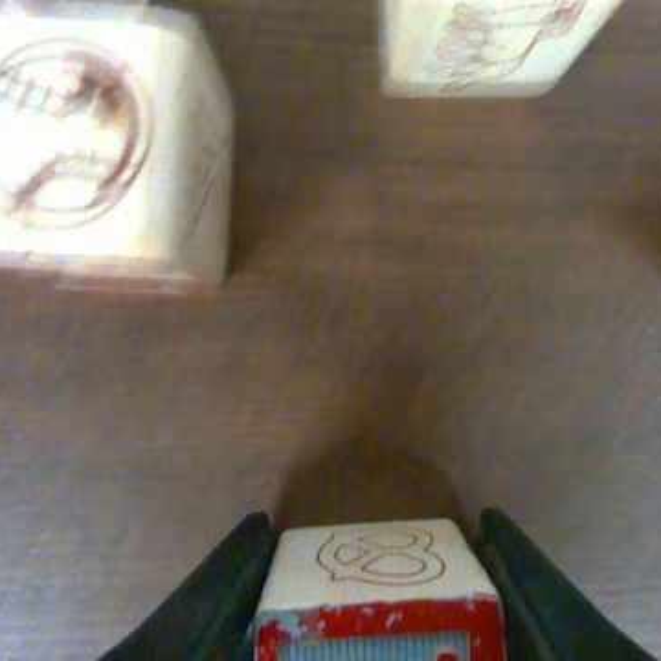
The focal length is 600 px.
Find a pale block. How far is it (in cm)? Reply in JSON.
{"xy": [465, 46], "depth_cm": 9.4}
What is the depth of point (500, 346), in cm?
10.7
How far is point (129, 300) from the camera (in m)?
0.103
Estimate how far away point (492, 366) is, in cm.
10.6
